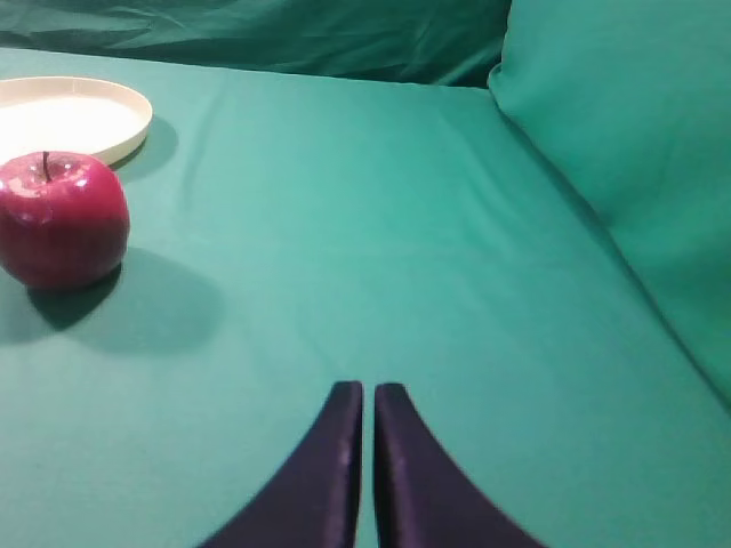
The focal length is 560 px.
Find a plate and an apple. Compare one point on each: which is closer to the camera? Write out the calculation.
Plate: at (70, 114), depth ≈ 52.0 cm
Apple: at (59, 220), depth ≈ 29.7 cm
Comparison: 29.7 < 52.0
Closer to the camera: apple
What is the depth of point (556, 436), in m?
0.283
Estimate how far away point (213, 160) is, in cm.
48.2
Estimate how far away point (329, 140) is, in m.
0.531
